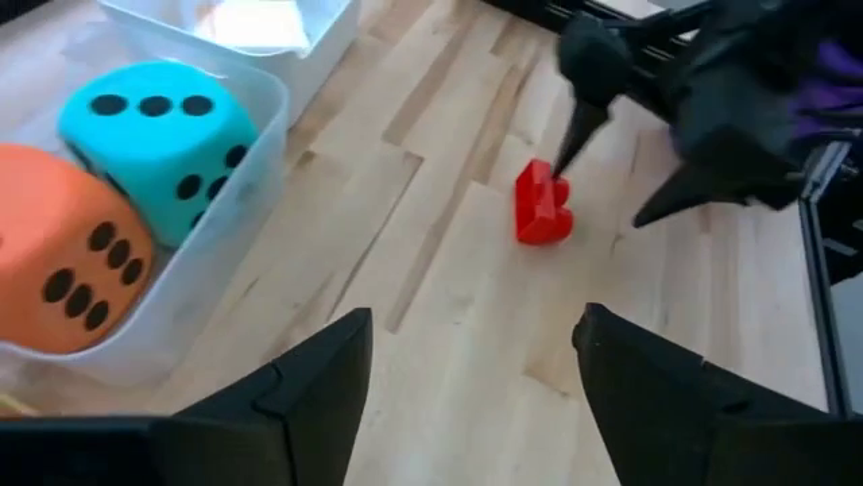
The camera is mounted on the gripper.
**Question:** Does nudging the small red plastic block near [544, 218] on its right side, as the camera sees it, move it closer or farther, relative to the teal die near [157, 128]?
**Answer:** closer

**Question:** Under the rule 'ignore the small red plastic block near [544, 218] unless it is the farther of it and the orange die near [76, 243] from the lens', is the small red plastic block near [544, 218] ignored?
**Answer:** no

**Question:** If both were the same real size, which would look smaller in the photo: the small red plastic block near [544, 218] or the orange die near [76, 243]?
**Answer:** the small red plastic block

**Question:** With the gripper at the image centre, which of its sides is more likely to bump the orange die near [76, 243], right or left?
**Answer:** left

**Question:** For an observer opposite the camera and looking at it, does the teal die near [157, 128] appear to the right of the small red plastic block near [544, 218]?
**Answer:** yes

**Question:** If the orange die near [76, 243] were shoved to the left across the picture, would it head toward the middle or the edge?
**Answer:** the edge

